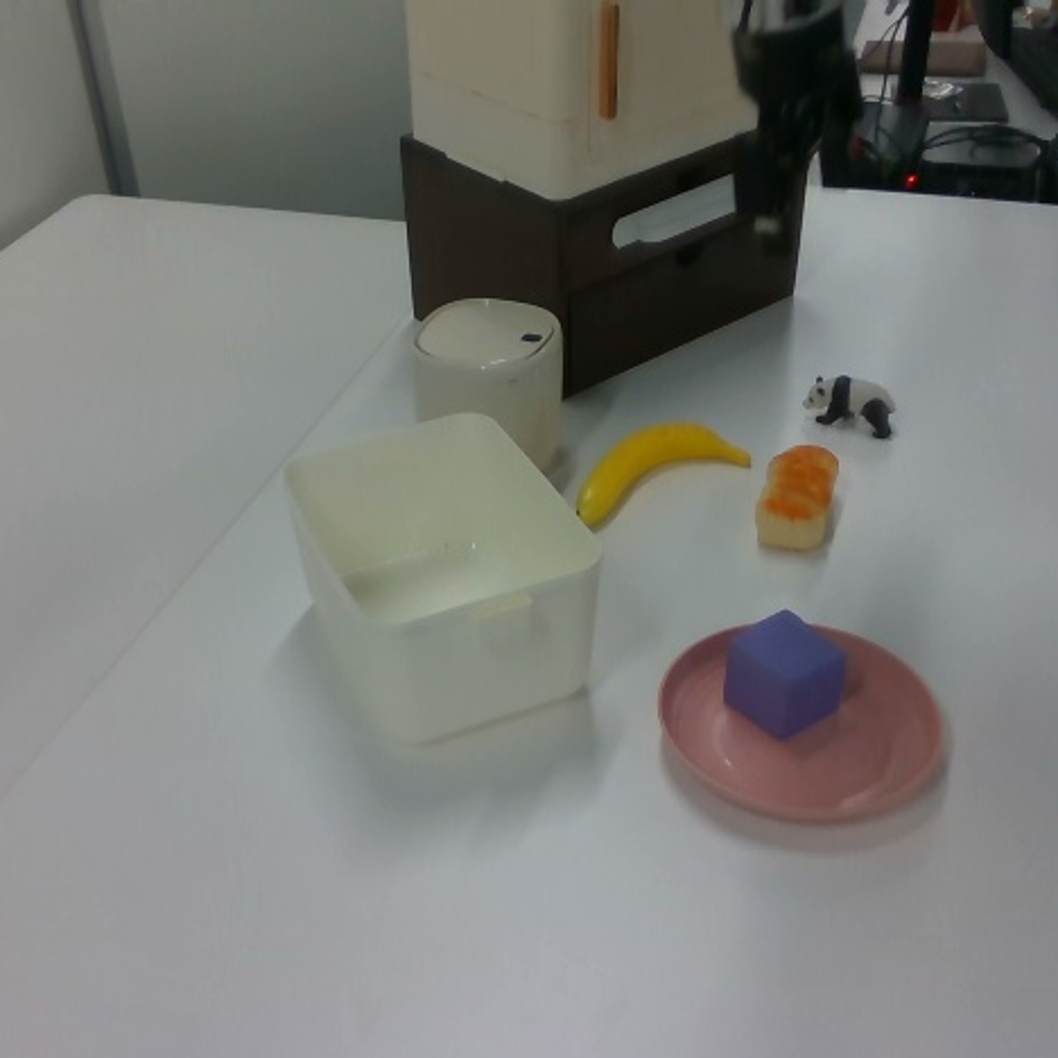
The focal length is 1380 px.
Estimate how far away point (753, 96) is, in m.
0.954
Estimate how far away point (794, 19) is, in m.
0.896
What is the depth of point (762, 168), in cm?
94.7
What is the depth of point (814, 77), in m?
0.929
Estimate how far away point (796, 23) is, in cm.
91.2
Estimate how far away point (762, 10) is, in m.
0.897
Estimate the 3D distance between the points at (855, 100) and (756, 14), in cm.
15.8
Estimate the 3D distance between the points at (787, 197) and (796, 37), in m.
0.113
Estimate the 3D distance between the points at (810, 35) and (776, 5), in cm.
3.5
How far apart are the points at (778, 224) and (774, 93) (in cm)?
9.4
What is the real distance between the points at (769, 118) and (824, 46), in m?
0.059
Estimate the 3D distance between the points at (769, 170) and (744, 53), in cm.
8.0
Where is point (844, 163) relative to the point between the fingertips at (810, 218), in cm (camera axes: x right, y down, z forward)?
2.6, -4.1, 0.1
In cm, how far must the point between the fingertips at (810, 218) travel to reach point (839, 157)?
5.1
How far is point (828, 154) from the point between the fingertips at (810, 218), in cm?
5.1
